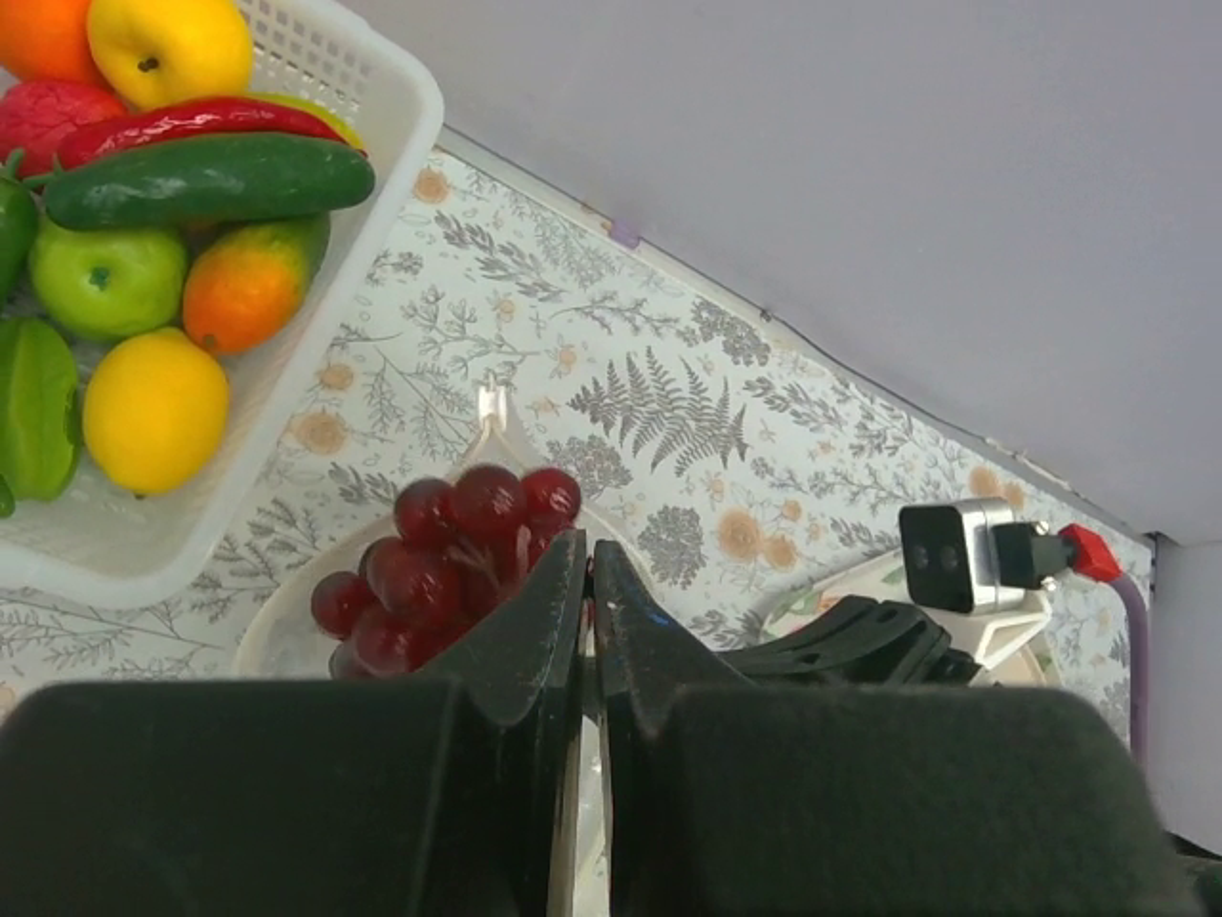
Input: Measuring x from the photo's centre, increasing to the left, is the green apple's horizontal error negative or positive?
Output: Positive.
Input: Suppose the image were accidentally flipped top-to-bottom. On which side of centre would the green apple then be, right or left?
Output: Left.
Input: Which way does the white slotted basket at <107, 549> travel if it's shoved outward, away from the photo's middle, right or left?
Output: Left.
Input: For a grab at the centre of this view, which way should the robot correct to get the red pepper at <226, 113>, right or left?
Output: Left.
